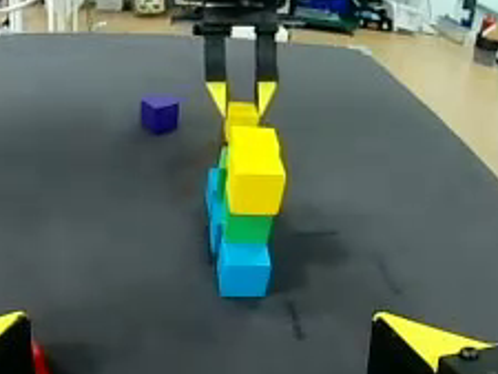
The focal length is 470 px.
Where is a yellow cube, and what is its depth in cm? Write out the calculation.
Pixel: (255, 156)
Edges: (229, 170), (284, 170)
Span in the image = 284 - 229 = 55 px
Real span ≈ 3.3 cm
Depth = focal length · real span / span in the image = 470 · 3.3 / 55 = 28.2 cm
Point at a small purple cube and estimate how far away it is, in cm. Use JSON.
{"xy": [156, 107], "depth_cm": 47.7}
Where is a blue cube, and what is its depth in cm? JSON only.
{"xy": [244, 266], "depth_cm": 28.9}
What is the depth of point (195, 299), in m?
0.296
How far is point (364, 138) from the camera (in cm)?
52.2
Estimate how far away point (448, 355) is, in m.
0.073
